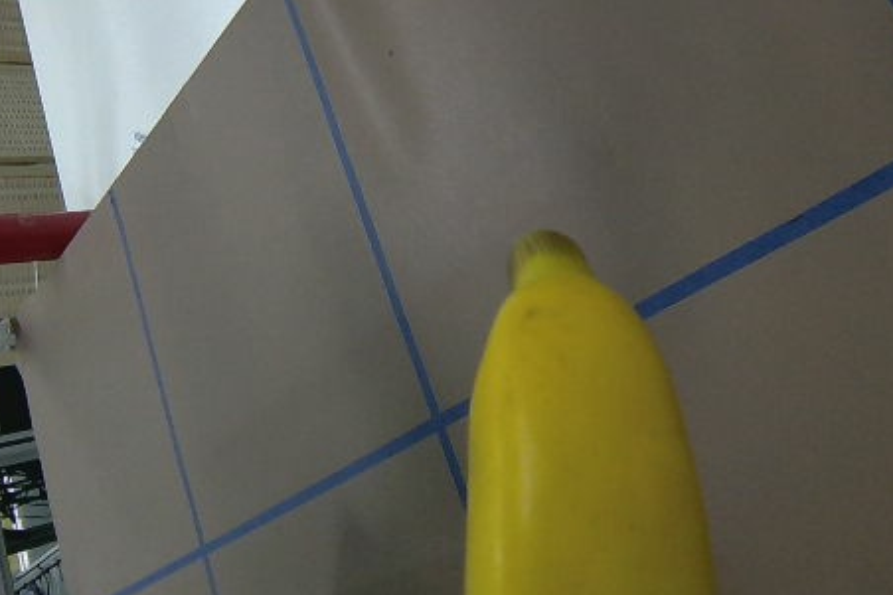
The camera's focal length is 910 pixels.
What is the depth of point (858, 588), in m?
0.425
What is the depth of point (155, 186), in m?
0.929
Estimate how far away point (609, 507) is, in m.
0.114
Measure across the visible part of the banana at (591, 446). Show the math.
Physical size ≈ 3.1 cm
Opposite edges: (471, 446), (688, 446)
Size in the image = 688 - 471 = 217 px
